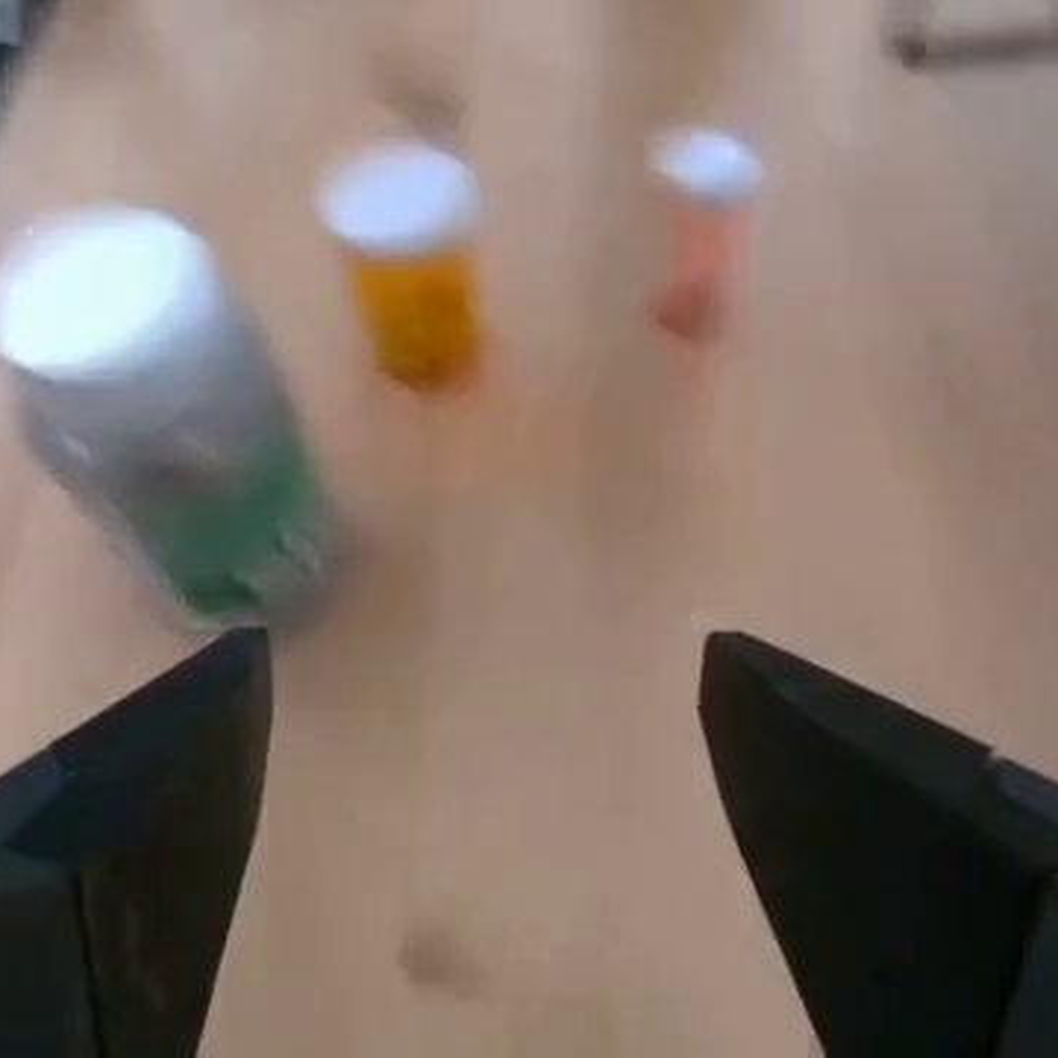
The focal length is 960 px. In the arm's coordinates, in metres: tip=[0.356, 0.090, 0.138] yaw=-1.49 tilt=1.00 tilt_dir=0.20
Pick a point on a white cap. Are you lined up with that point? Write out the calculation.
White cap: at (398, 201)
Going straight down, the gripper lands at: (556, 963)
Gap right in the picture ~ -0.026 m
Gap up in the picture ~ 0.193 m
Picture right, in the arm's axes = (cos(yaw), sin(yaw)) = (cos(-1.49), sin(-1.49)) = (0.081, -0.997)
Picture up, in the arm's axes = (-sin(yaw), cos(yaw)) = (0.997, 0.081)
Move = gap right * picture right + gap up * picture up = -0.026 * (0.081, -0.997) + 0.193 * (0.997, 0.081) = (0.190, 0.042) m
New position = tip + move = (0.356, 0.090) + (0.190, 0.042) = (0.546, 0.132) m
Length of the move = sqrt(0.190**2 + 0.042**2) = 0.195 m
Lined up (within 0.02 m)? 0.195 >= 0.02, so no
